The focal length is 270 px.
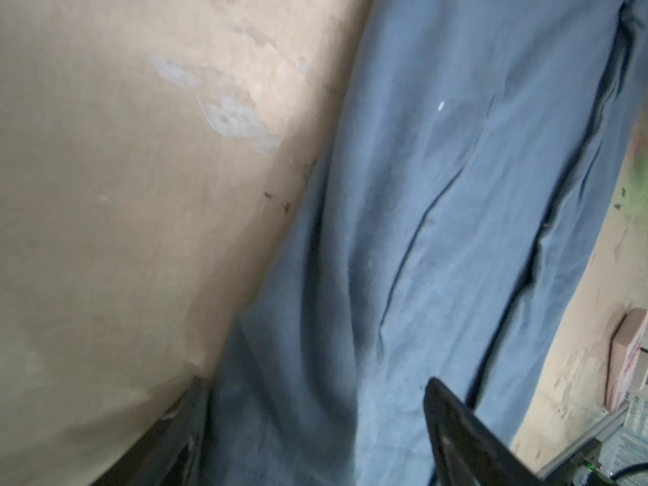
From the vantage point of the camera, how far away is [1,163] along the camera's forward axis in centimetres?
6.1

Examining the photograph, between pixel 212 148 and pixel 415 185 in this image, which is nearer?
pixel 212 148

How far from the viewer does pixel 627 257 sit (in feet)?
1.182

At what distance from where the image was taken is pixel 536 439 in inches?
11.79

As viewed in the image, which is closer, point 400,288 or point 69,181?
point 69,181

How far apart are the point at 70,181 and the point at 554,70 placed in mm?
236

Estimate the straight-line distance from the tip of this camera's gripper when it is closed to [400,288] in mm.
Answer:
55

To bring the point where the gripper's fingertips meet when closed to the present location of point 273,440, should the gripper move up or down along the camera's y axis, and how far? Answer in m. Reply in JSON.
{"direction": "down", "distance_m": 0.019}

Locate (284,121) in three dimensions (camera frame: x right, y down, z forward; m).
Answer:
(-0.014, -0.040, 0.094)

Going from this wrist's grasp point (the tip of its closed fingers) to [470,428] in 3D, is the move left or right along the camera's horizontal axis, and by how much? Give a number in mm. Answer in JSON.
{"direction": "right", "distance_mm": 40}

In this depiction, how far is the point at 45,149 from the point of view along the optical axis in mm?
65

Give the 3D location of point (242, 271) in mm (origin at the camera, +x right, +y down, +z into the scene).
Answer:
(-29, 9, 96)

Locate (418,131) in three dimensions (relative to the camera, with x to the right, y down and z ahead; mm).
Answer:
(36, -41, 105)

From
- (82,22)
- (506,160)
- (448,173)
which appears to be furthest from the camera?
(506,160)

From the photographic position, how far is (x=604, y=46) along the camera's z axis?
196 millimetres

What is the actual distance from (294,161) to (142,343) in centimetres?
7.4

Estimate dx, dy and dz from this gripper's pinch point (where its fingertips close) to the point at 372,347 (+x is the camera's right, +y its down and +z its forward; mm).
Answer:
(24, -6, 24)

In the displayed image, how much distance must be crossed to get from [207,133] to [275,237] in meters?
0.039

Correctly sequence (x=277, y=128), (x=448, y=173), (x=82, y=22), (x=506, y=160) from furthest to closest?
(x=506, y=160) > (x=448, y=173) > (x=277, y=128) > (x=82, y=22)

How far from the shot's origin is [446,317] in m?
0.151

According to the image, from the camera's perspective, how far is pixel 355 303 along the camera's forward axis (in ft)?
0.368

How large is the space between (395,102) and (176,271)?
95 millimetres

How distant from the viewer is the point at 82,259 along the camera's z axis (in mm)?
72

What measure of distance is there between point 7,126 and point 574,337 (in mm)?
443

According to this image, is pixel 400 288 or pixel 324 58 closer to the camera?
pixel 324 58

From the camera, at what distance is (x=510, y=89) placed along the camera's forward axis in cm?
13.7

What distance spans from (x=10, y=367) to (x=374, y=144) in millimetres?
124
